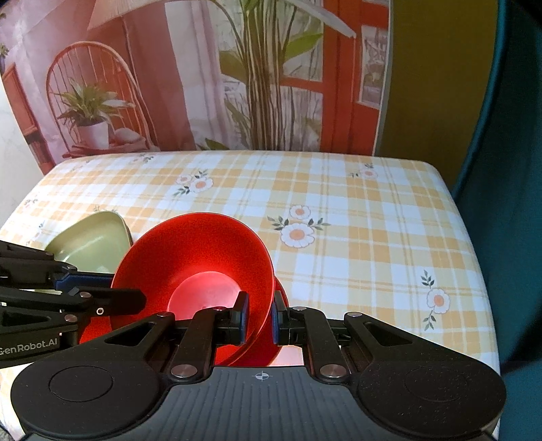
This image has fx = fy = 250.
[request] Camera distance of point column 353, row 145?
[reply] About 0.448 m
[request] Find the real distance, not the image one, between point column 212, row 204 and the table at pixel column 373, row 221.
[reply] About 0.221 m
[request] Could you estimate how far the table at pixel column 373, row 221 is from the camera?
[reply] About 0.305 m
